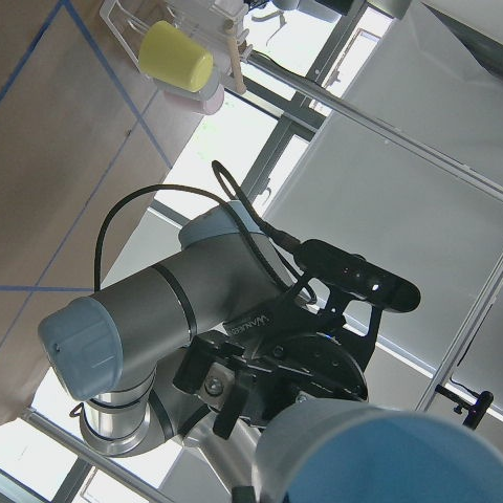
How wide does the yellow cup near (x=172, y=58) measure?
0.065 m
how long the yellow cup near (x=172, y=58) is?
0.101 m
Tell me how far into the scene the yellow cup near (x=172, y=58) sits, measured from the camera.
0.654 m
